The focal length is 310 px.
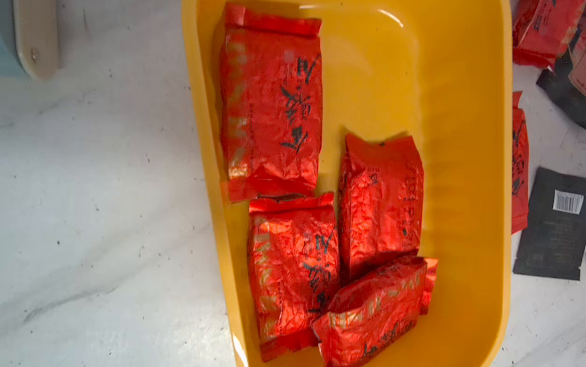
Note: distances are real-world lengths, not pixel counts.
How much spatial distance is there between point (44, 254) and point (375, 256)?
0.644 ft

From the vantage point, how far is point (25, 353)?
181 millimetres

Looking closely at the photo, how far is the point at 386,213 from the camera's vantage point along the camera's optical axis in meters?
0.205

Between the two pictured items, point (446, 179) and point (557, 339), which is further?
point (557, 339)

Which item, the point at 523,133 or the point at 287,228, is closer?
the point at 287,228

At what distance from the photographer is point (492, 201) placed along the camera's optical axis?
0.181m

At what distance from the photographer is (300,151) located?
0.621 ft

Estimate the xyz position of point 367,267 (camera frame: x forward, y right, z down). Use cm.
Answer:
(20.4, 5.0, 5.3)

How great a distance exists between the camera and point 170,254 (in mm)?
197

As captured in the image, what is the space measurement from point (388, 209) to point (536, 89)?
0.561ft

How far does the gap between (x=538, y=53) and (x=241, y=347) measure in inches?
10.96

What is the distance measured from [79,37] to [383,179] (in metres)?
0.186

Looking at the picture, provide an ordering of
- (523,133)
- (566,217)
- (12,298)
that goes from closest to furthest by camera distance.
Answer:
(12,298) → (523,133) → (566,217)

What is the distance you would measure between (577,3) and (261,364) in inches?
12.59

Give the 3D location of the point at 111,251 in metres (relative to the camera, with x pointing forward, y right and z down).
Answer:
(0.190, -0.107, 0.039)

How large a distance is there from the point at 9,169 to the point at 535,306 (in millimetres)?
405

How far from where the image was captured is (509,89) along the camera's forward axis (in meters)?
0.170

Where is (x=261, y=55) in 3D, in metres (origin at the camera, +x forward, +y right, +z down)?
(0.178, -0.016, -0.063)

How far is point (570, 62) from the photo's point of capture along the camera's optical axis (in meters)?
0.258

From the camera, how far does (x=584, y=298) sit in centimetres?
29.0

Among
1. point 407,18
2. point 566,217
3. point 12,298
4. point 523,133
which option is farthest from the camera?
point 566,217

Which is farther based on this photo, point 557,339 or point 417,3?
point 557,339

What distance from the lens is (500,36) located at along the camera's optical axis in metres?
0.168
